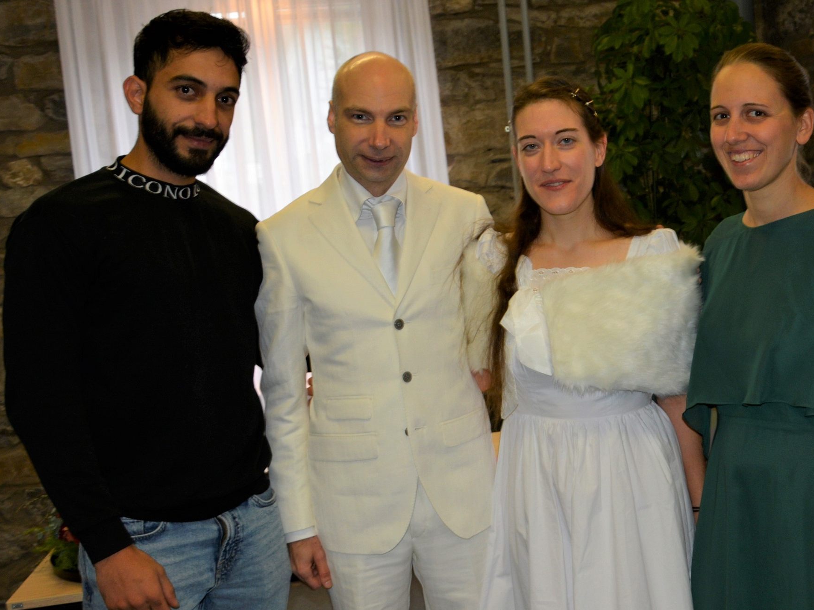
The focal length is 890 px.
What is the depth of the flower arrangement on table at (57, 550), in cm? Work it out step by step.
Edge pixels: (39, 527), (80, 581)
Real size ≈ 15.8 cm
Size in the image = √((80 − 39)² + (581 − 527)²) = 68 px
Depth = focal length × real size / size in the image = 890 × 15.8 / 68 = 206.8 cm
